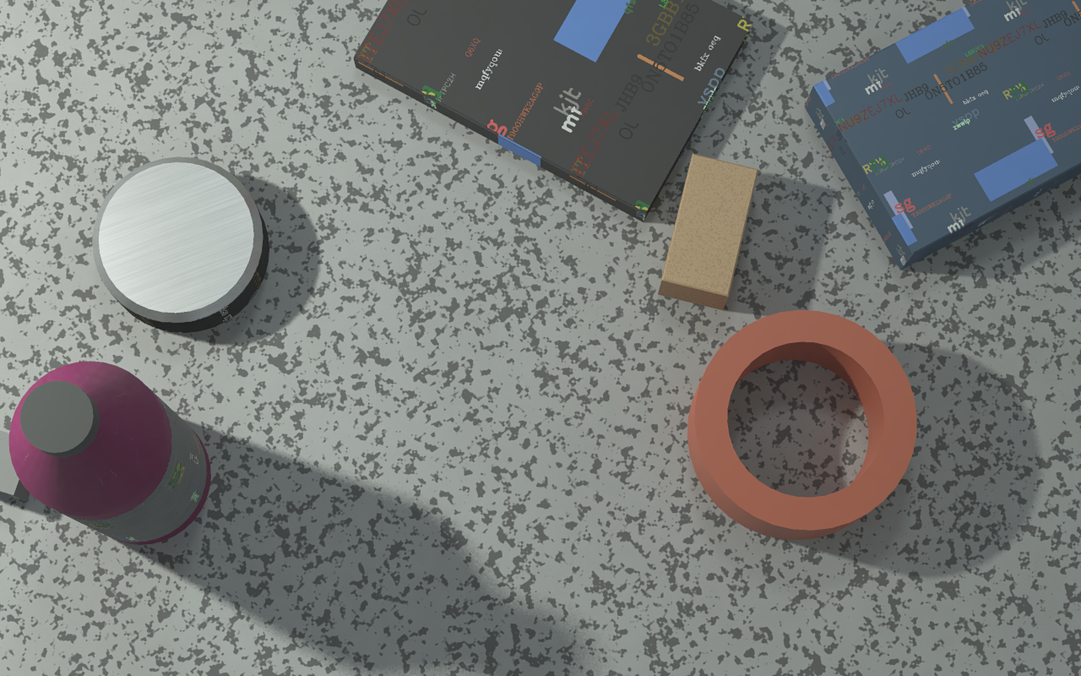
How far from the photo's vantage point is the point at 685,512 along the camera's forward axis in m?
1.046

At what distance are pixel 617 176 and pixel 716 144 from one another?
5.9 centimetres

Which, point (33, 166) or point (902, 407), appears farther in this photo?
point (33, 166)

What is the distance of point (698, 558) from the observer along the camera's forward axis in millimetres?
1042

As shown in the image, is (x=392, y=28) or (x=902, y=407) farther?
(x=392, y=28)

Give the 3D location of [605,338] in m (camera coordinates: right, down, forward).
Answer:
(0.033, 0.000, 1.063)

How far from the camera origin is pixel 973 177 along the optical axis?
3.420 feet

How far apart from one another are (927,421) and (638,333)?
0.153 m

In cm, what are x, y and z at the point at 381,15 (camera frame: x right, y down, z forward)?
(-8.2, -16.7, 107.8)

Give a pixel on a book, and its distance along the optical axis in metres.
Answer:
(566,79), 1.072 metres

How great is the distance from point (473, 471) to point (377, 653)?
10.2 centimetres

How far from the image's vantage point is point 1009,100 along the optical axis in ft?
3.445

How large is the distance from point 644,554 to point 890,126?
24.8 centimetres

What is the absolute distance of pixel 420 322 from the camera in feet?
3.492

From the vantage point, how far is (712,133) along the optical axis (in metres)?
1.084

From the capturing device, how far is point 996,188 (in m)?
1.041

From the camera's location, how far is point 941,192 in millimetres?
1041
